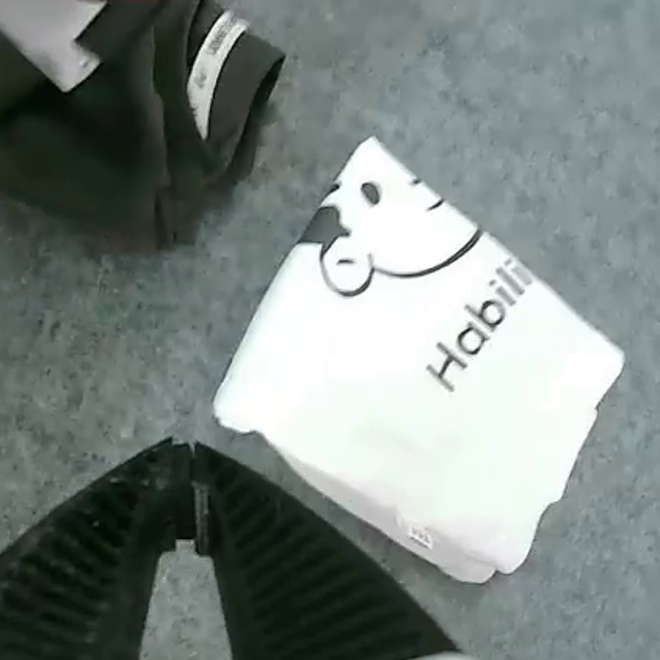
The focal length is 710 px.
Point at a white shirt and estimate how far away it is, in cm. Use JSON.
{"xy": [422, 378], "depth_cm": 30.7}
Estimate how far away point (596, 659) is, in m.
0.370
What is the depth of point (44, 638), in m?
0.087
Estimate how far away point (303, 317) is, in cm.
28.8
